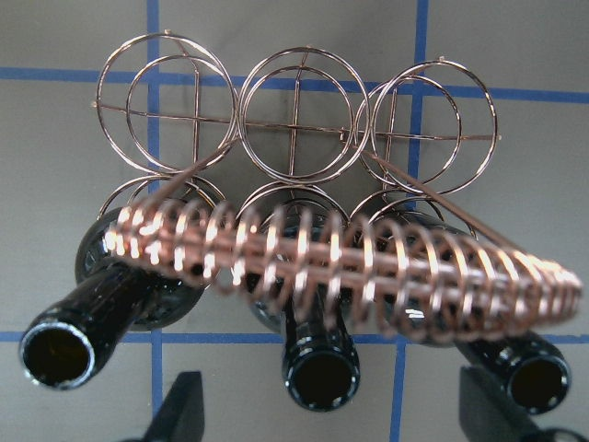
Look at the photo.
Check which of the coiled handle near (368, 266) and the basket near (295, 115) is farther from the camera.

The basket

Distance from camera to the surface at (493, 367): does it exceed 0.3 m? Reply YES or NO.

NO

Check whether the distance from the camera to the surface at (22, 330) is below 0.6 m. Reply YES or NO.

YES

